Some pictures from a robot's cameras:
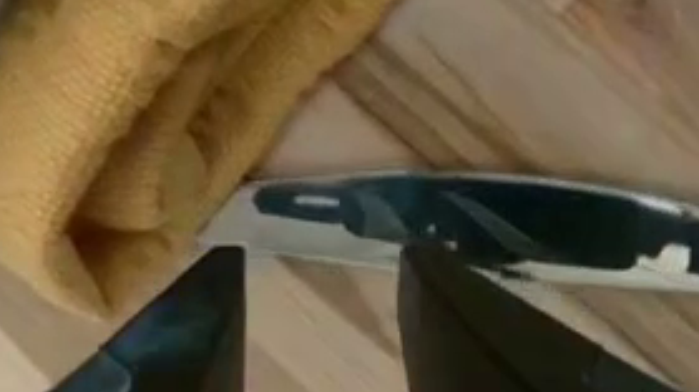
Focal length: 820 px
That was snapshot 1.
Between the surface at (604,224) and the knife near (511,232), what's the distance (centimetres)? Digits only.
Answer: 1.6
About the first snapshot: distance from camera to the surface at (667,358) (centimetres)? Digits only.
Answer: 15.9
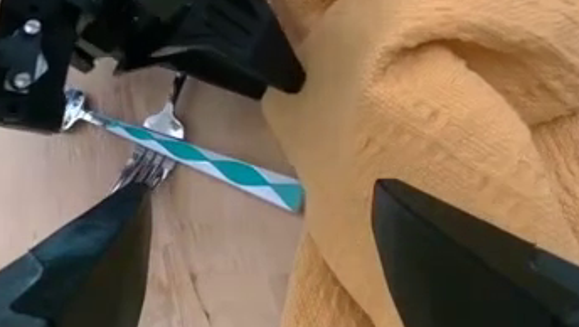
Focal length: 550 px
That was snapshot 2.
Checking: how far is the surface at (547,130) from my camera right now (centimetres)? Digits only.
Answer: 24.0
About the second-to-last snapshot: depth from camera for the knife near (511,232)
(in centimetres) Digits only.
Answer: 15.6
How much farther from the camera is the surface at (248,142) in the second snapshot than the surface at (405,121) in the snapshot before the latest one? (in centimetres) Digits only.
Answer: 13.4
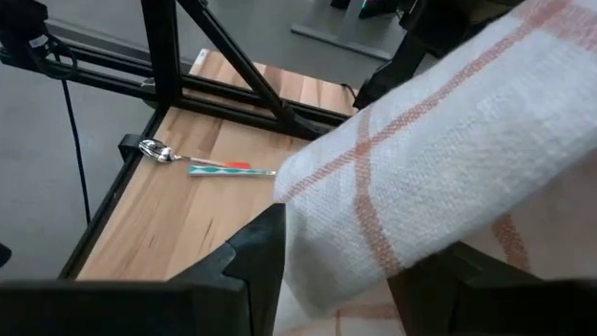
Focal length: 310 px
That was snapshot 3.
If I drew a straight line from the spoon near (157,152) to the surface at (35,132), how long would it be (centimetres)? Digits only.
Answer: 106.3
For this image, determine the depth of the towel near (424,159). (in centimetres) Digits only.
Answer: 7.9
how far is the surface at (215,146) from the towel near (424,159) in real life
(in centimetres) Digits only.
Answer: 47.4
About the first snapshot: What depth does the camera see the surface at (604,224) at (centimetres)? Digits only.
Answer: 15.3
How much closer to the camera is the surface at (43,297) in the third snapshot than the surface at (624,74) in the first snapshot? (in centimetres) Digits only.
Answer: 11.7
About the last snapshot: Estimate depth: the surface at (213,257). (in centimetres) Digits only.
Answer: 6.6
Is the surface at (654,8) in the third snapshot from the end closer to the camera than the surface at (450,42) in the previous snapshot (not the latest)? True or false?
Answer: true
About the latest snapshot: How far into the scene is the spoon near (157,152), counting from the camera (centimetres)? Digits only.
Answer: 47.2
